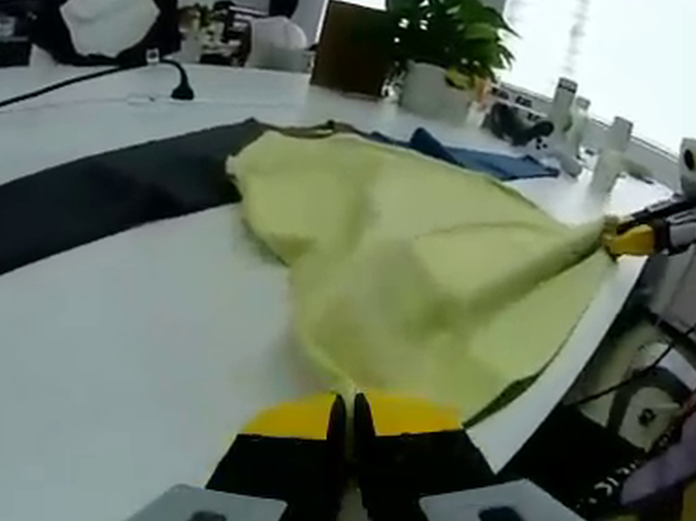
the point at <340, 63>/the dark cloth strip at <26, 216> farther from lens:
the point at <340, 63>
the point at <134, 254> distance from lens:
185 mm
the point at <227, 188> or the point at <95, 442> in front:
the point at <95, 442>
